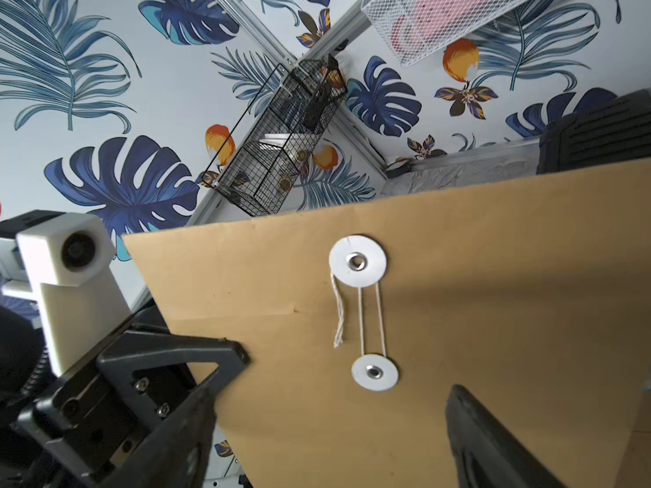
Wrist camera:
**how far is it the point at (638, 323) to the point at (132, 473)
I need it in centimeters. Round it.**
roughly 17 cm

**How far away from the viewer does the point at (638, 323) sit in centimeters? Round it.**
I'd estimate 11 cm.

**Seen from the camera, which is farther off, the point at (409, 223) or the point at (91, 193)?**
The point at (91, 193) is further.

